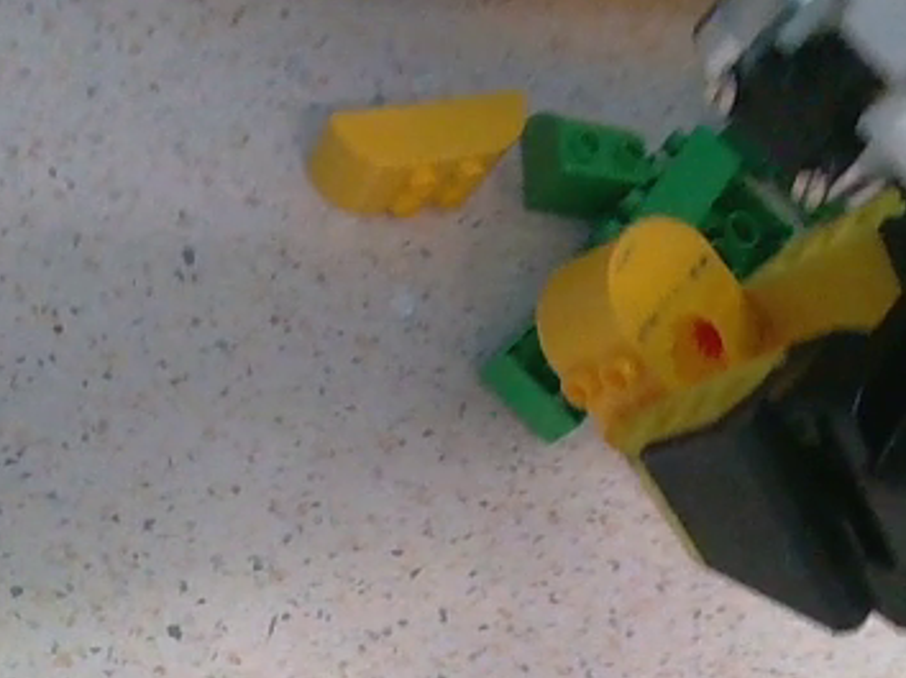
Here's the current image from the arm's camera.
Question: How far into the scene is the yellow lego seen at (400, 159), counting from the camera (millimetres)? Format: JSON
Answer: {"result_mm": 282}

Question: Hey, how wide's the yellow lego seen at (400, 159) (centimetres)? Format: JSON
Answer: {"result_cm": 3.0}

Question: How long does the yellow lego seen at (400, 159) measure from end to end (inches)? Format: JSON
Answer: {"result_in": 2.3}

